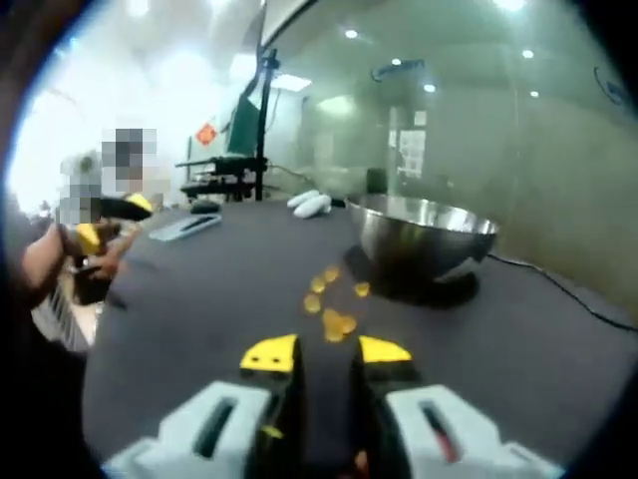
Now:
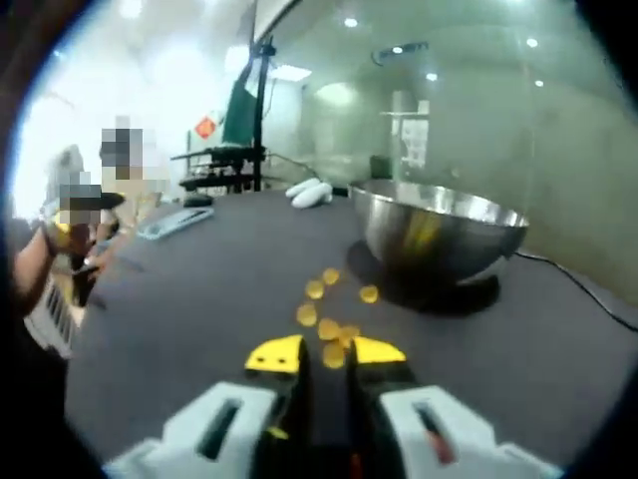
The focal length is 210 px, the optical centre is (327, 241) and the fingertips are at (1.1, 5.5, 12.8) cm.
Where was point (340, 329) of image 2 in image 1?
[341, 317]
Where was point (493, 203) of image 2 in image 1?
[471, 213]
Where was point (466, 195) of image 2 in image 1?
[448, 207]
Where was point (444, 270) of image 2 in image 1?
[428, 271]
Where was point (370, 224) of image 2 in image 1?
[364, 232]
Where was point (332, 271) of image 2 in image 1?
[332, 270]
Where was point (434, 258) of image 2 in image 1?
[419, 261]
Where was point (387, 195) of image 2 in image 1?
[378, 209]
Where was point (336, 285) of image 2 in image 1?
[335, 282]
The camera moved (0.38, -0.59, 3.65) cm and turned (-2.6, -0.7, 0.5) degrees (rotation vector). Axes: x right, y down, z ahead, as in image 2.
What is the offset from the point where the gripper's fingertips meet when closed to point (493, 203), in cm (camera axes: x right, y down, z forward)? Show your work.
Same point in image 1: (471, 213)
Lens distortion: too large to triangulate
Estimated depth ~ 20.5 cm
Right of the camera ~ 21.4 cm
Down from the camera ~ -5.0 cm
Offset = (right, down, depth) - fingertips = (21.4, -5.0, 20.5) - (1.1, 5.5, 12.8) = (20.3, -10.5, 7.7) cm
Between the fingers? no
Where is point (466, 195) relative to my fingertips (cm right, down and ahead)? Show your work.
Same point in image 1: (448, 207)
Lens distortion: too large to triangulate
Estimated depth ~ 24.2 cm
Right of the camera ~ 19.3 cm
Down from the camera ~ -6.5 cm
Offset = (right, down, depth) - fingertips = (19.3, -6.5, 24.2) - (1.1, 5.5, 12.8) = (18.2, -12.0, 11.4) cm
Between the fingers? no
